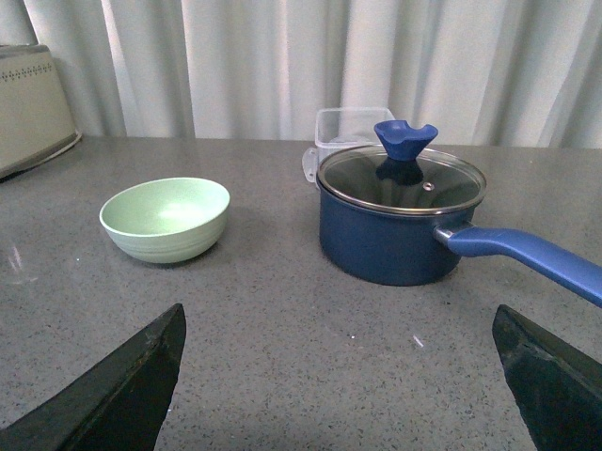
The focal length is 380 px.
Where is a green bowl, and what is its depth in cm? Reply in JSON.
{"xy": [167, 220], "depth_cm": 45.6}
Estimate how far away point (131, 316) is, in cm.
33.6
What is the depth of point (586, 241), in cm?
44.5
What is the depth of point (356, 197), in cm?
33.5
